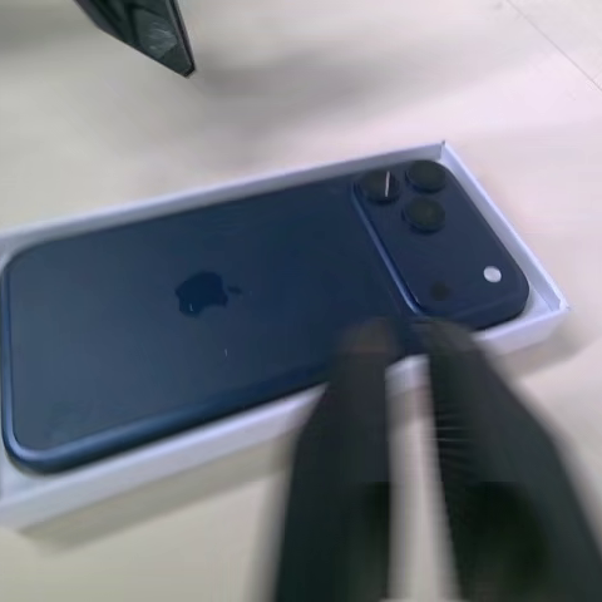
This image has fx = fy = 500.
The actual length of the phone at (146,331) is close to 0.153 metres.
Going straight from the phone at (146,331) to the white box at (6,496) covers 0.049 metres.
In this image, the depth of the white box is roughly 0.117 metres.
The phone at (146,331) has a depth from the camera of 0.134 metres.
